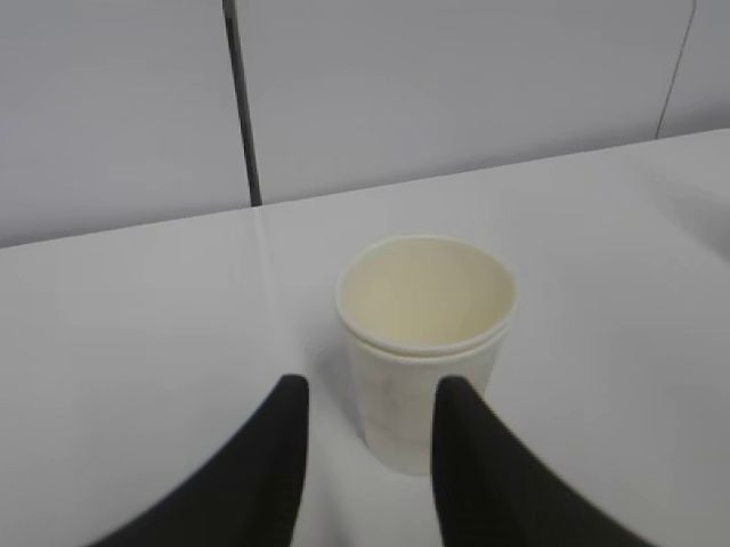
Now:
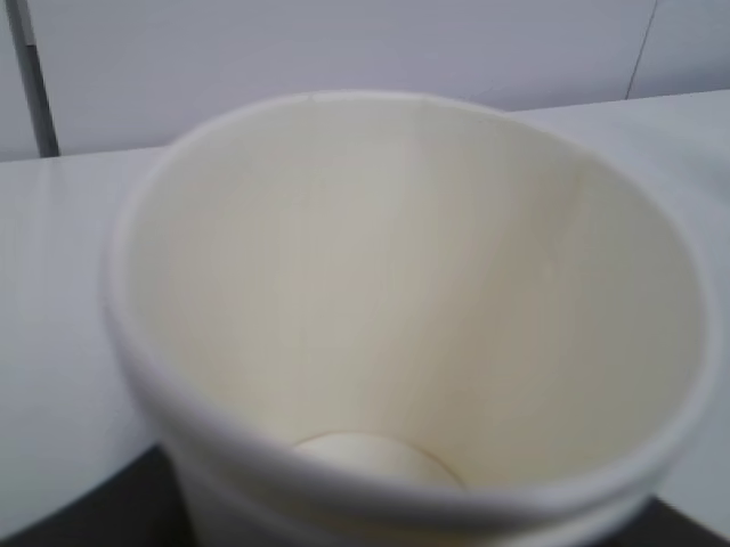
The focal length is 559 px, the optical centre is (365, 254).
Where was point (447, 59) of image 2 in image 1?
[504, 127]
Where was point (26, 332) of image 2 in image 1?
[276, 311]
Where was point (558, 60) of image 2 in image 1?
[593, 118]
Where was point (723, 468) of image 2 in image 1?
[607, 387]
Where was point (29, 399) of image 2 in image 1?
[286, 341]
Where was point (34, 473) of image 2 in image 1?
[296, 370]
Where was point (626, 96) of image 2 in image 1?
[656, 134]
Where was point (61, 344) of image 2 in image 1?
[292, 318]
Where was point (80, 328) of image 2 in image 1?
[299, 310]
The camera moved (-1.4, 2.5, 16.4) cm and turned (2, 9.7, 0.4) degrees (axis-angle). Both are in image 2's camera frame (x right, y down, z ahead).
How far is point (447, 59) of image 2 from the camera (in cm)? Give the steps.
Match in image 1: (504, 127)
Lens distortion: small
Without the rotation = (504, 127) rotated by (-2, -9.7, -0.4) degrees = (405, 150)
Shift in y = 150 - 59 = 91 px
Pixels from centre = 150 - 254 = -104 px
Depth = (focal length × move down - pixels from centre × move ahead) / shift = (559 × 2.5 - (-104) × 16.4) / 91 = (1397.5 - (-1705.6)) / 91 = 3103.1 / 91 = 34.1 cm
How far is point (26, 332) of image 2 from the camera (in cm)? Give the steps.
Match in image 1: (276, 311)
Lens distortion: small
Without the rotation = (276, 311) rotated by (-2, -9.7, -0.4) degrees = (175, 335)
Shift in x = 175 - 26 = 149 px
Pixels from centre = 175 - 365 = -190 px
Depth = (focal length × move right - pixels from centre × move ahead) / shift = (559 × (-1.4) - (-190) × 16.4) / 149 = (-782.6 - (-3116)) / 149 = 2333.4 / 149 = 15.7 cm
